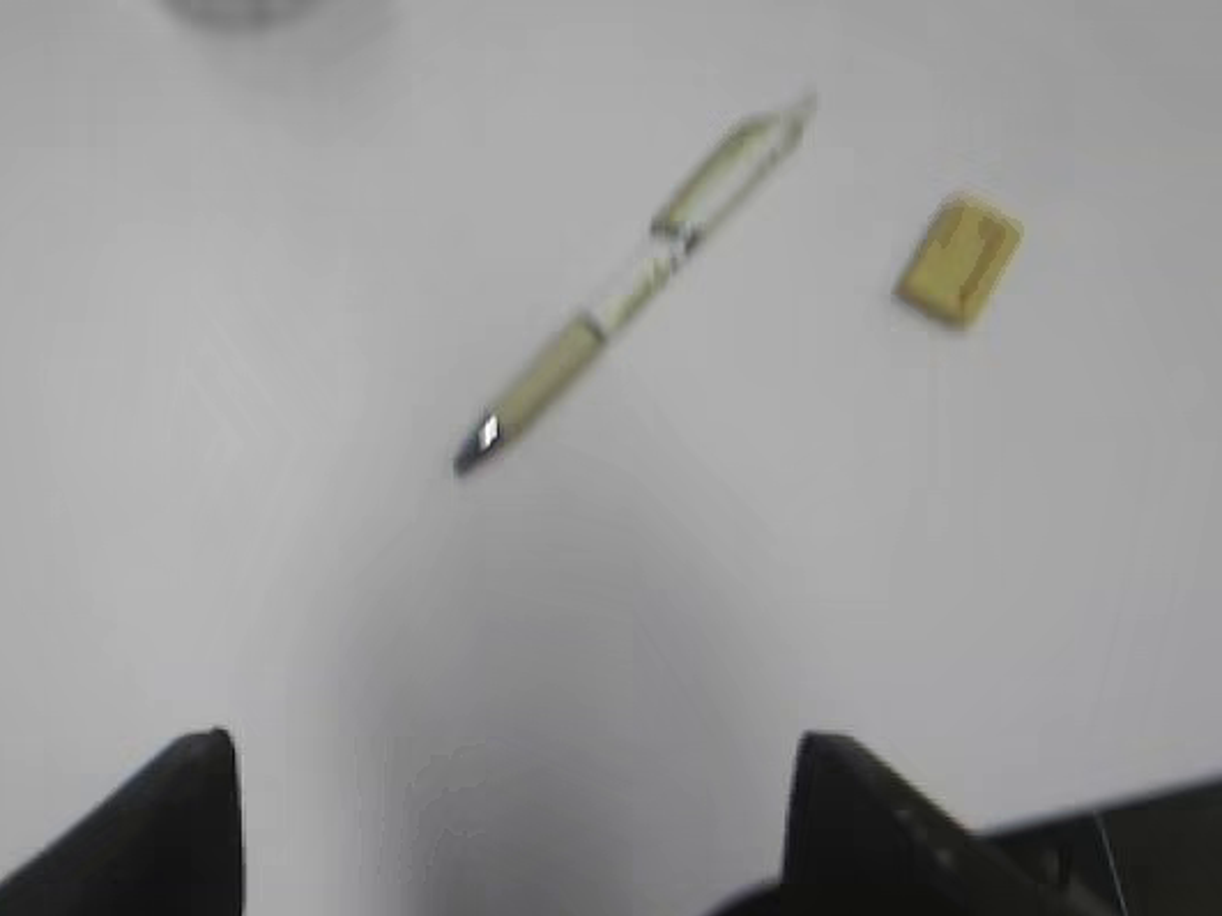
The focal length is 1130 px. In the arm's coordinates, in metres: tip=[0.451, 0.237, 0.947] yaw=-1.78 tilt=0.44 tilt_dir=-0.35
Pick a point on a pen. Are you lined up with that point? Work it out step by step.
Pen: at (758, 139)
Where the gripper would land: (452, 678)
Offset right in the picture ≈ 0.081 m
Offset up in the picture ≈ 0.145 m
Picture right, in the arm's axes = (cos(yaw), sin(yaw)) = (cos(-1.78), sin(-1.78)) = (-0.208, -0.978)
Picture up, in the arm's axes = (-sin(yaw), cos(yaw)) = (0.978, -0.208)
Move = offset right · picture right + offset up · picture up = 0.081 · (-0.208, -0.978) + 0.145 · (0.978, -0.208) = (0.125, -0.109) m
New position = tip + move = (0.451, 0.237) + (0.125, -0.109) = (0.576, 0.128) m
Length of the move = √(0.125² + (-0.109)²) = 0.166 m
Lined up (within 0.02 m)? 0.166 ≥ 0.02, so no
